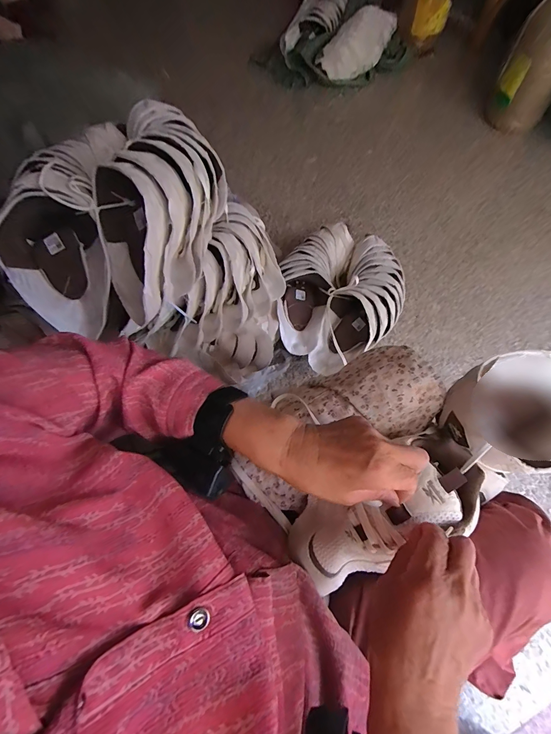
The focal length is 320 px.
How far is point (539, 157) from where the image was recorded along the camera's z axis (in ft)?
3.924

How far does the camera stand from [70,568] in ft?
0.557

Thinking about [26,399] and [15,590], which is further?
[26,399]

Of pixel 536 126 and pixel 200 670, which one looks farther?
pixel 536 126

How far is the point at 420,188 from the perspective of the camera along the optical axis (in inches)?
44.06

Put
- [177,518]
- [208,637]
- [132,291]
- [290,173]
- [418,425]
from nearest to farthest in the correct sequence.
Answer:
[208,637], [177,518], [418,425], [132,291], [290,173]

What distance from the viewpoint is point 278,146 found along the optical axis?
1.225 metres

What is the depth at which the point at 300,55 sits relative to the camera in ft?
4.294

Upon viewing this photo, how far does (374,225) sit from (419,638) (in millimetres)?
1108

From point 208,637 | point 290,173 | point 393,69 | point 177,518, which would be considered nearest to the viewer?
point 208,637

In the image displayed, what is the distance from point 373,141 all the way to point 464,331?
803 millimetres

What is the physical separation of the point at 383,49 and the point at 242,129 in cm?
68.4

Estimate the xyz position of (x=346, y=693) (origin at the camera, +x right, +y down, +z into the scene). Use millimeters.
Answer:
(65, 297, 258)

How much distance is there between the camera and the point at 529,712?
543mm

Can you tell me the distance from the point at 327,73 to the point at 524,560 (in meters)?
1.602

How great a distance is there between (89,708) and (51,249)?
0.587m

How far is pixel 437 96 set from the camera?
4.693ft

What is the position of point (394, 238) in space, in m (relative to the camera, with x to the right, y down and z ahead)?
(0.384, -0.396, 1.052)

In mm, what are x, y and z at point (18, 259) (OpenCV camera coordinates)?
(-393, -158, 537)

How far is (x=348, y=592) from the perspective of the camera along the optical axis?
322 mm

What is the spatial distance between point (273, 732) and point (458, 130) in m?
1.716

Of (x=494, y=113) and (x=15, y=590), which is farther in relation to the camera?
(x=494, y=113)

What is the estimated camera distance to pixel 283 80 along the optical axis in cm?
132.5
